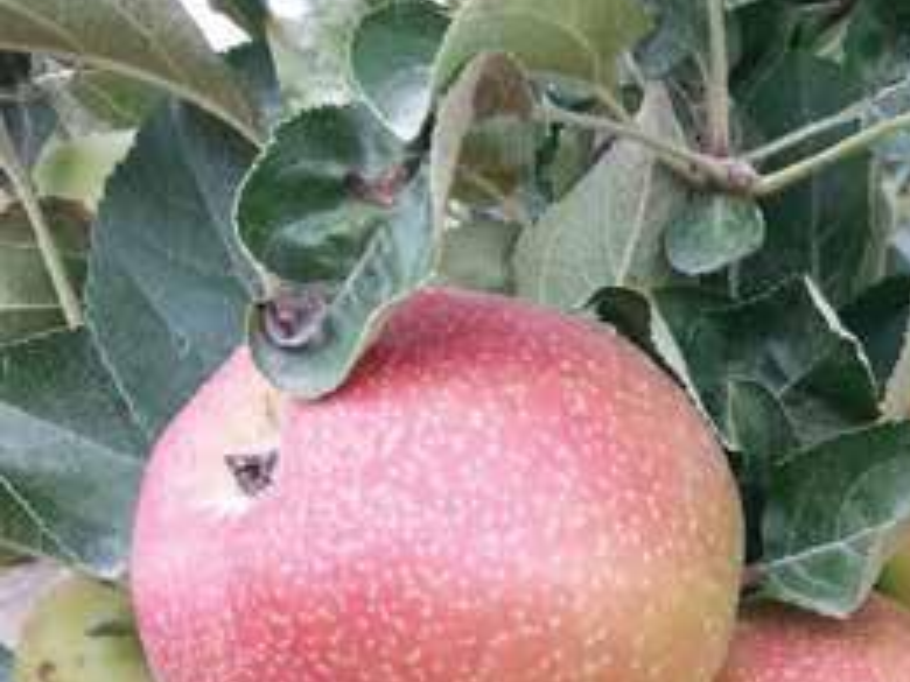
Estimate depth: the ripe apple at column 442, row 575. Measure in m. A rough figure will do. 0.47
